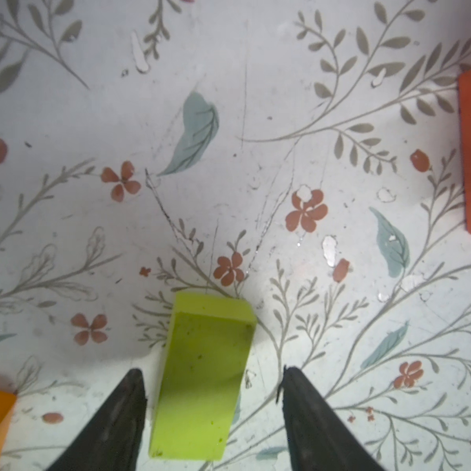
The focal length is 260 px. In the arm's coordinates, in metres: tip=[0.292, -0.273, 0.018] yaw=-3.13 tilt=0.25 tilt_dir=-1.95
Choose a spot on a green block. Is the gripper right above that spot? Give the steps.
Green block: at (202, 380)
Spot straight below the gripper: (214, 382)
Offset right in the image ≈ -0.004 m
Offset up in the image ≈ 0.001 m
Image right, in the arm's axes = (cos(yaw), sin(yaw)) = (cos(-3.13), sin(-3.13)) = (-1.000, -0.012)
Image up, in the arm's axes = (-sin(yaw), cos(yaw)) = (0.012, -1.000)
Move = offset right × image right + offset up × image up = -0.004 × (-1.000, -0.012) + 0.001 × (0.012, -1.000) = (0.004, -0.001) m
Target = tip + move = (0.292, -0.273) + (0.004, -0.001) = (0.296, -0.274) m
Length of the move = √(0.004² + (-0.001)²) = 0.004 m
Lined up (within 0.02 m)? 0.004 < 0.02, so yes
